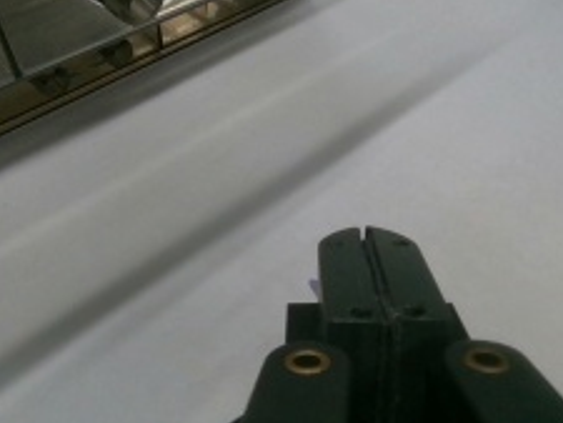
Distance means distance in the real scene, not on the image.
What's the spatial distance between pixel (424, 229) and pixel (526, 183)?
Answer:
About 1.9 in
is pixel (469, 63) further away than 20 in from cam
Answer:
No
What's the distance from my viewpoint to pixel (424, 229)?
Answer:
About 7.2 in
how much further back is pixel (544, 58) compared to pixel (78, 211)
Answer:
About 2.6 in
Distance of pixel (111, 244) from camera < 9 in?
Answer:
Yes
I want to know how far pixel (26, 3) is from the camera.
Answer:
About 4.1 in
At what distance from the camera does pixel (526, 183) appear?
Answer:
About 7.8 in
Distance of pixel (78, 211) relative to pixel (469, 63)?
Answer:
About 6.8 in
